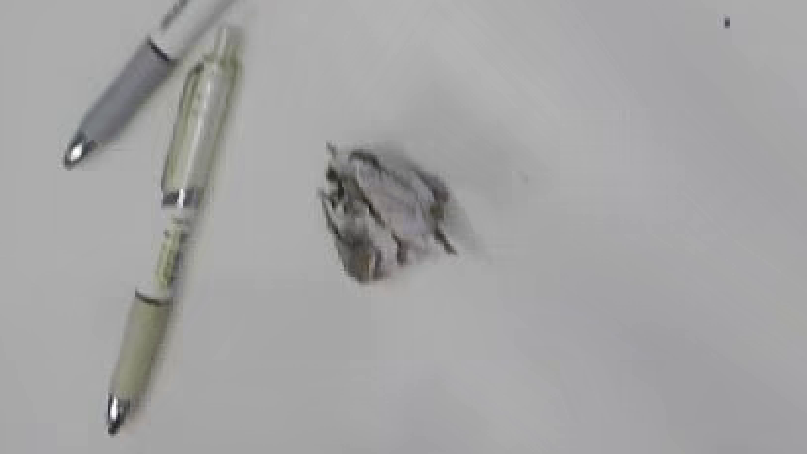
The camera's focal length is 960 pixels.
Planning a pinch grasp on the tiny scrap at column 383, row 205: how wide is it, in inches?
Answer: about 1.6 in
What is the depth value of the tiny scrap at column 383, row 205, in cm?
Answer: about 29.0 cm
